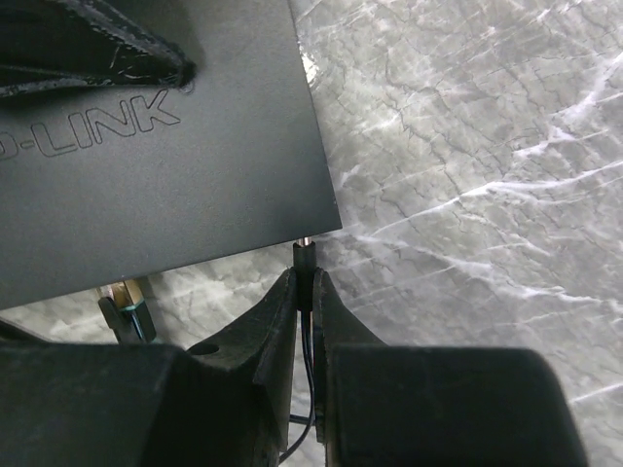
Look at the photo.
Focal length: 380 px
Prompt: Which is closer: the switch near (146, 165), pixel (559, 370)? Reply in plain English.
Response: The switch near (146, 165) is in front.

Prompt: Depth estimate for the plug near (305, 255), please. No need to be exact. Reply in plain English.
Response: Roughly 13 cm from the viewpoint.

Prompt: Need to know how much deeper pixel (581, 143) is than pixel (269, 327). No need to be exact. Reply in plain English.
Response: Around 5 cm, I think.

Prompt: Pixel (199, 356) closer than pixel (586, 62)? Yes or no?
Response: yes

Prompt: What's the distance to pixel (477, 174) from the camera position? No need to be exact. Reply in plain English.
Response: I'd say 14 cm.

